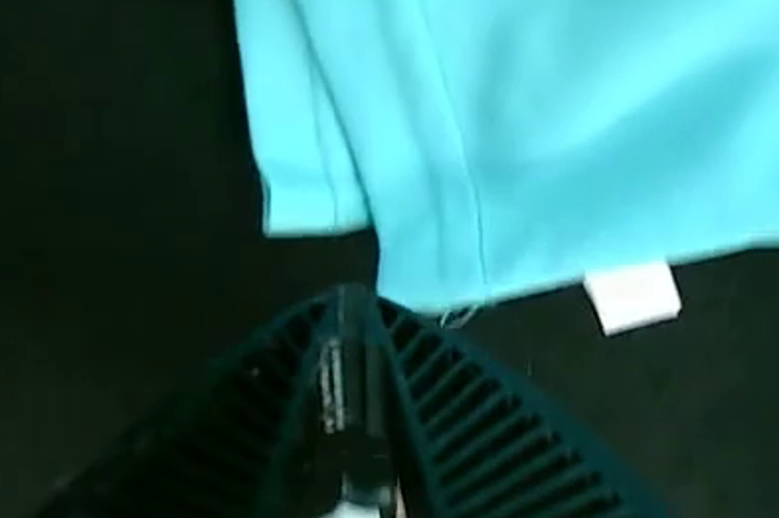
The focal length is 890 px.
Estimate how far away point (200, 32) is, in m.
0.174
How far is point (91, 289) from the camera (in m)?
0.192
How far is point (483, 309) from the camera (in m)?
0.186
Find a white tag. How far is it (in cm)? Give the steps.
Position in the image: (633, 295)
Edges: (593, 307), (675, 284)
Size in the image = √((675 - 593)² + (307 - 284)²) = 85 px
True size ≈ 1.7 cm
Depth = focal length · true size / size in the image = 890 · 1.7 / 85 = 17.8 cm
